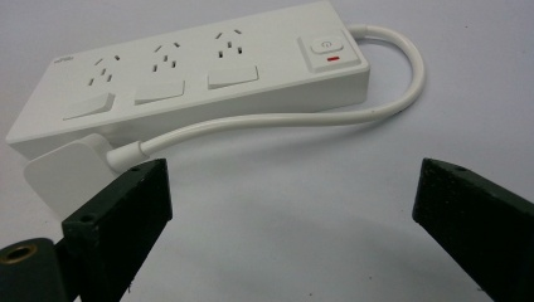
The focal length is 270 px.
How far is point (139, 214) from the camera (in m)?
0.07
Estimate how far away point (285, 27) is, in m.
0.18
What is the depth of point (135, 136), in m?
0.16
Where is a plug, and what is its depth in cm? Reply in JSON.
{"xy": [64, 171], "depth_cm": 13.3}
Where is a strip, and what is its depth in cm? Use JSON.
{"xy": [190, 69], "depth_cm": 17.1}
